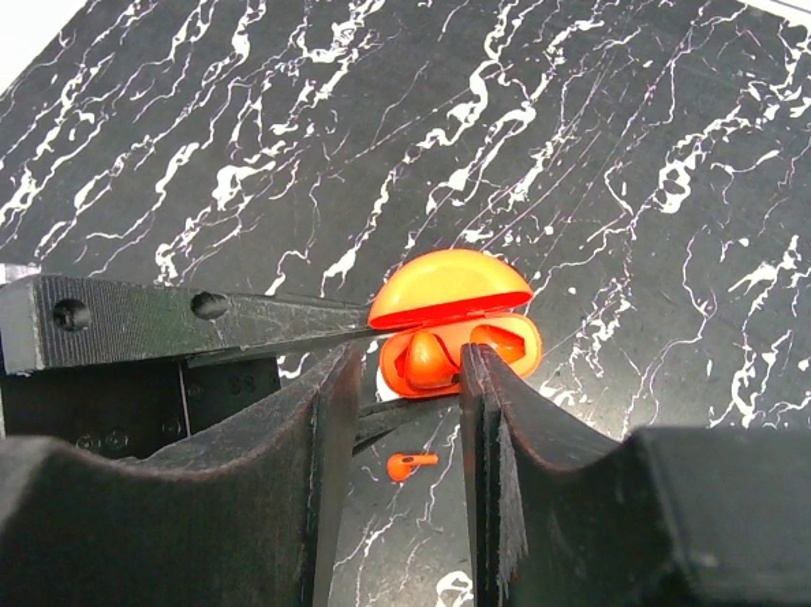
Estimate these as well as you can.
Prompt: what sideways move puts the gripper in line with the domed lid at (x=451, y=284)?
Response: right: 12 mm

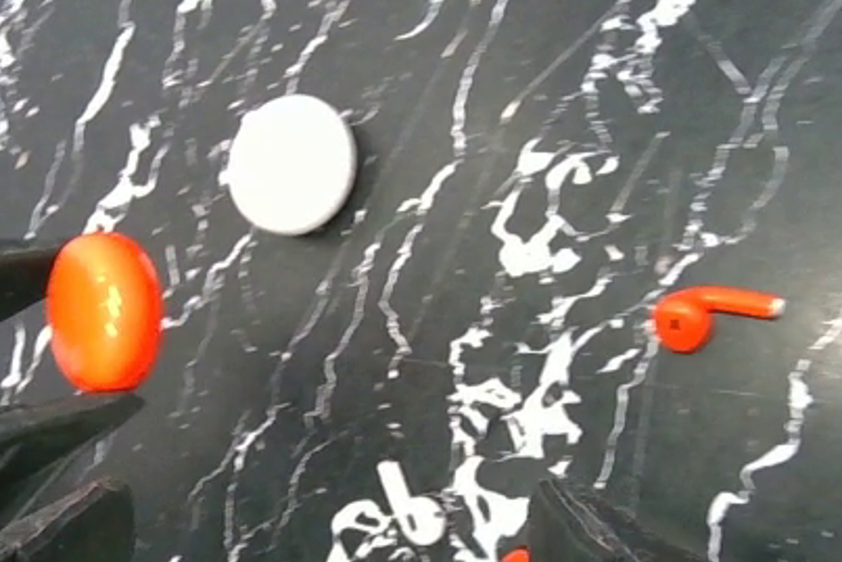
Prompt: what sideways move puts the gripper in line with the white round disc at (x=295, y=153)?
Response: left: 17 mm

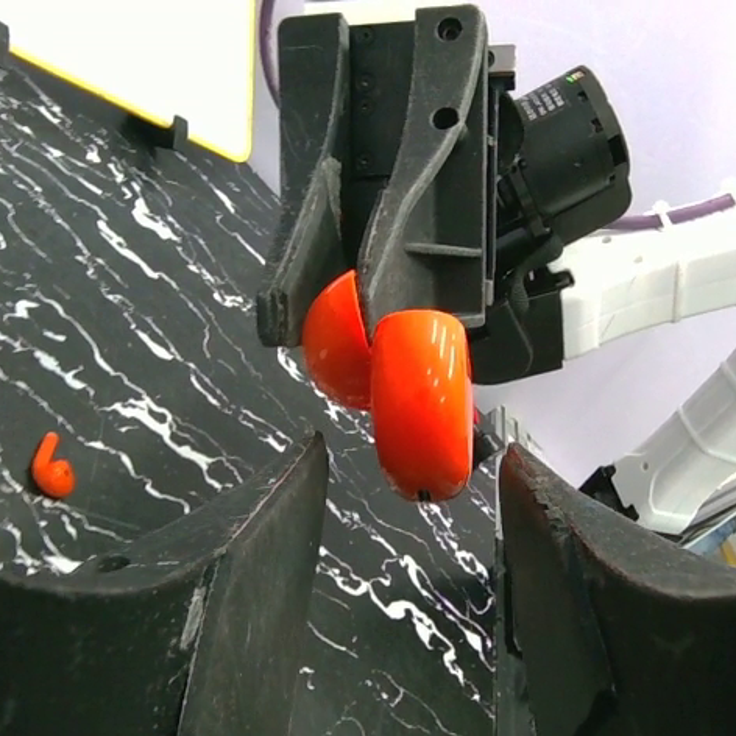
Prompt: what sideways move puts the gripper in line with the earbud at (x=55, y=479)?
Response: left: 158 mm

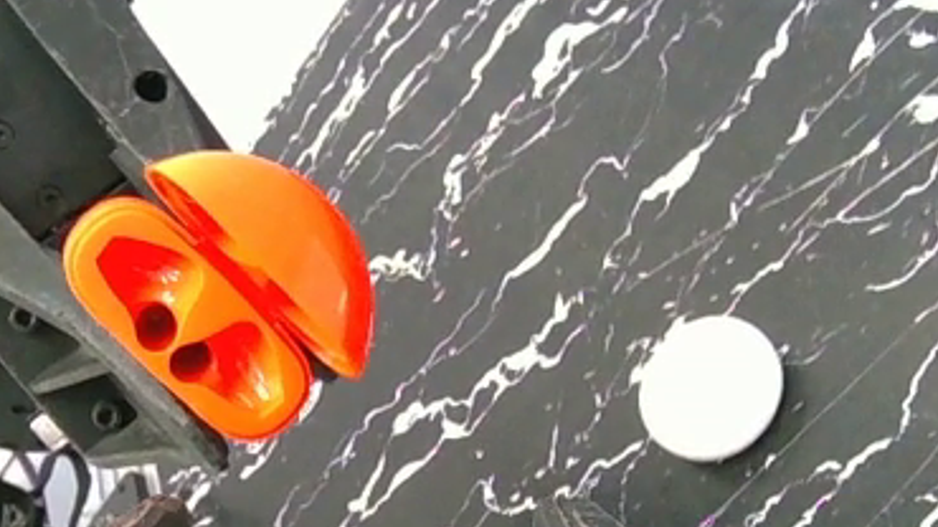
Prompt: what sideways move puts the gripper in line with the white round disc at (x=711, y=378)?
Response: right: 110 mm

